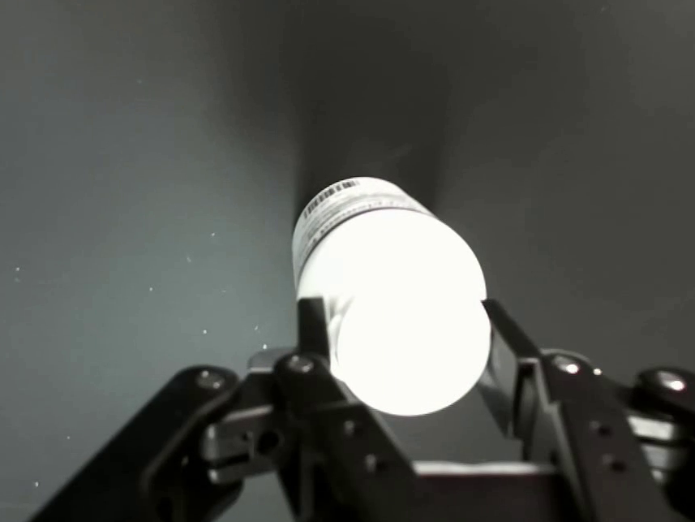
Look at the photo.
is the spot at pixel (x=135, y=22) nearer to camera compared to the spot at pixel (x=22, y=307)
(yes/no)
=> Yes
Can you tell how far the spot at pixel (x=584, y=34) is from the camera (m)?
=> 0.229
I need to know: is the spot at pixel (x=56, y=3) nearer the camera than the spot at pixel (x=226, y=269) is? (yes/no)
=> Yes
